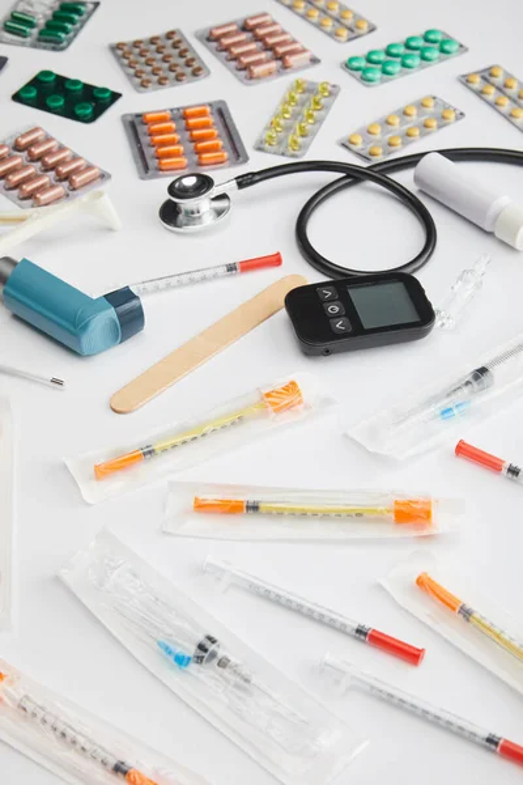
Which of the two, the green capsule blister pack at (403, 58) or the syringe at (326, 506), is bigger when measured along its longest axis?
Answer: That would be the syringe.
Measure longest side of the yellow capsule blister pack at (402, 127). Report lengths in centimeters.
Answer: About 8.1 centimeters.
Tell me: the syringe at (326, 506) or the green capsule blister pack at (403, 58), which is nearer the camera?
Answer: The closer one is the syringe.
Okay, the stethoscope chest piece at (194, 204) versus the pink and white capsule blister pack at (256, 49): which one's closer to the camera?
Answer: The stethoscope chest piece is closer to the camera.
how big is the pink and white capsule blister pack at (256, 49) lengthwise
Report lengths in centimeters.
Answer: Probably 9.5 centimeters.
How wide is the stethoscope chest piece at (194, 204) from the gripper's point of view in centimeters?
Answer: About 4.7 centimeters across.
